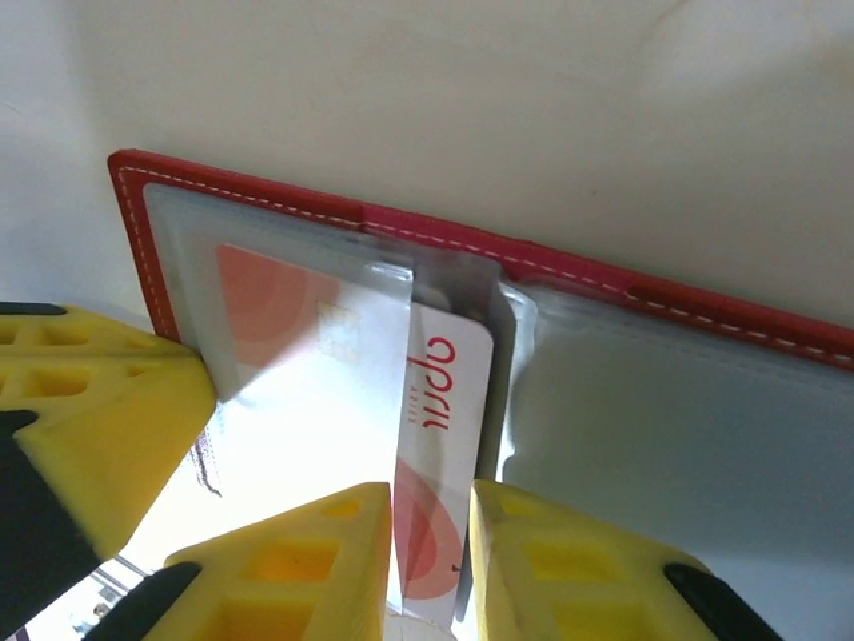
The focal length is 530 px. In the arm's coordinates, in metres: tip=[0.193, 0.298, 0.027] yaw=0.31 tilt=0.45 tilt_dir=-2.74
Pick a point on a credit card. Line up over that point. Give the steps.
Credit card: pixel (447, 401)
Where the gripper would land: (450, 478)
Gap right in the picture ≈ -0.001 m
Gap up in the picture ≈ 0.018 m
Picture right, in the arm's axes = (cos(yaw), sin(yaw)) = (cos(0.31), sin(0.31)) = (0.952, 0.305)
Picture up, in the arm's axes = (-sin(yaw), cos(yaw)) = (-0.305, 0.952)
Move = gap right × picture right + gap up × picture up = -0.001 × (0.952, 0.305) + 0.018 × (-0.305, 0.952) = (-0.006, 0.017) m
Target = tip + move = (0.193, 0.298) + (-0.006, 0.017) = (0.187, 0.315) m
Distance to move = √((-0.006)² + 0.017²) = 0.018 m
Already lined up (within 0.02 m)? 0.018 < 0.02, so yes
